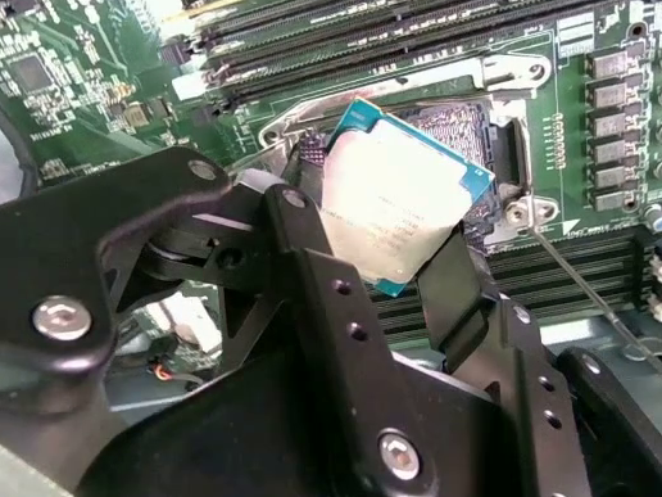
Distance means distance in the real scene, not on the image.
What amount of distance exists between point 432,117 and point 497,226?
0.178 ft

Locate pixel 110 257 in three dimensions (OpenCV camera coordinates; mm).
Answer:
(-34, 1, 80)

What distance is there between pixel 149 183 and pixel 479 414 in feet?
0.231

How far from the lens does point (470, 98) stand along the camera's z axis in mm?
170

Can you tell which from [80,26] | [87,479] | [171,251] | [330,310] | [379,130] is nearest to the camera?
[87,479]

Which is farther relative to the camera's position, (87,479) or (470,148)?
(470,148)

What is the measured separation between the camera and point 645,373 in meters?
0.203

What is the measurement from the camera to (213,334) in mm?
240

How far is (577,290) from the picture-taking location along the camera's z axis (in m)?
0.215

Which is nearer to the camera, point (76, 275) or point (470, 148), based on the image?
point (76, 275)

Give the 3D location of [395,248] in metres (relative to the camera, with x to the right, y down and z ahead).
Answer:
(0.020, 0.000, 0.154)

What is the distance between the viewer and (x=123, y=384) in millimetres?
286

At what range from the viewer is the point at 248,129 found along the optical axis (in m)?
0.186

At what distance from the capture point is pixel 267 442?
0.063m

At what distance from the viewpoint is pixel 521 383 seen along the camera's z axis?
8.9 centimetres

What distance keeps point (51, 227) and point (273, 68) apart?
11.4 centimetres

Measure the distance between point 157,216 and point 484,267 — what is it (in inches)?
3.39

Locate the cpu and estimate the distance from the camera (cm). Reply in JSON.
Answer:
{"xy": [403, 191], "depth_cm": 14.2}
